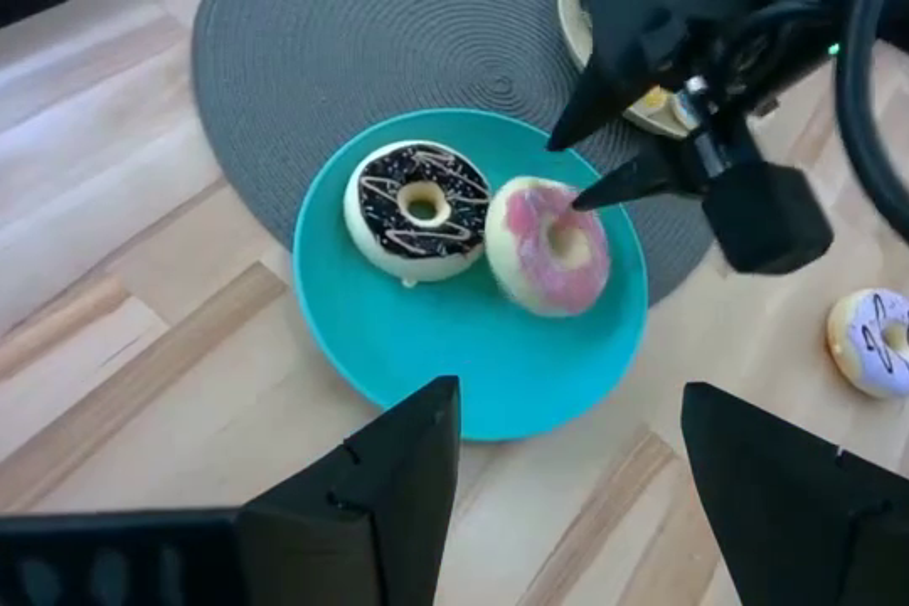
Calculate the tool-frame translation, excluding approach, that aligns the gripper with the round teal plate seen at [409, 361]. The sideways and vertical offset from the gripper's axis to the round teal plate seen at [409, 361] is 7.2 centimeters to the left and 6.4 centimeters down.
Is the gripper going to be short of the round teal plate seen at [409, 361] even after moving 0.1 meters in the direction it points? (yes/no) yes
